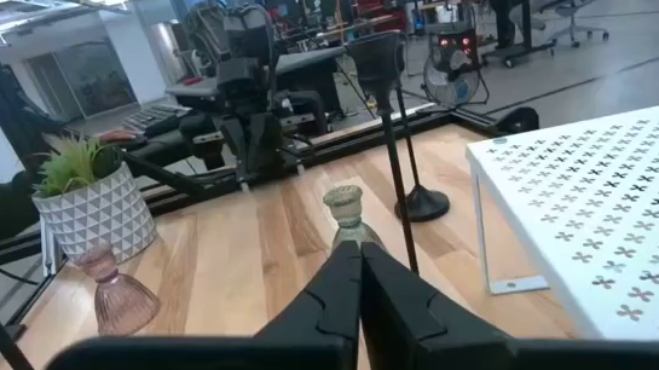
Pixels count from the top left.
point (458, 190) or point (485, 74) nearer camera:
Point (458, 190).
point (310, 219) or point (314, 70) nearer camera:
Point (310, 219).
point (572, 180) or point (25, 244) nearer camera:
Point (572, 180).
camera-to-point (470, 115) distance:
73 cm.
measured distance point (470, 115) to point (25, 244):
84 cm.
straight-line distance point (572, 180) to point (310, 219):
38 cm.
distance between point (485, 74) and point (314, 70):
385 cm.
